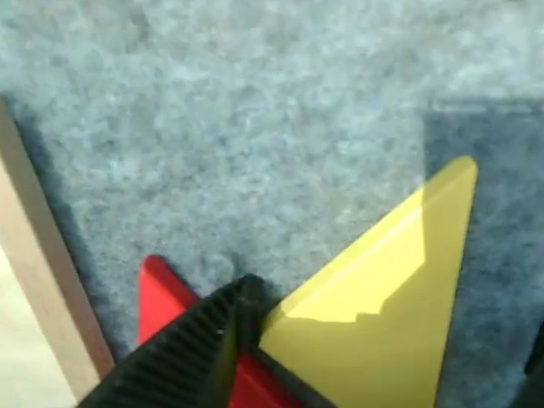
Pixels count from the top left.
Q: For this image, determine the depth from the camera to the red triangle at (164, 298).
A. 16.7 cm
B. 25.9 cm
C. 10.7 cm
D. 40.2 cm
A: C
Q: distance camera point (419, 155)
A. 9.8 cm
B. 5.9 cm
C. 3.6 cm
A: A
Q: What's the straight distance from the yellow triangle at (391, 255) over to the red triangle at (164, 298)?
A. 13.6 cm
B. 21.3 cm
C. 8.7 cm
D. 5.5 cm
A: D
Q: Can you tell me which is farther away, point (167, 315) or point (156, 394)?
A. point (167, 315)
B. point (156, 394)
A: A
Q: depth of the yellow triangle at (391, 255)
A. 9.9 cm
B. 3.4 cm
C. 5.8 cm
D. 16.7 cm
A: A
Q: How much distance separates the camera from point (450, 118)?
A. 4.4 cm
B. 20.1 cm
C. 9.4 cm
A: C
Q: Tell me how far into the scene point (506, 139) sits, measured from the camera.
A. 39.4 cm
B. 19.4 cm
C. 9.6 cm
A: C
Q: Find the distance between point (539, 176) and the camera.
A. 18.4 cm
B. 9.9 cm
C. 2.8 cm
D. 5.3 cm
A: B
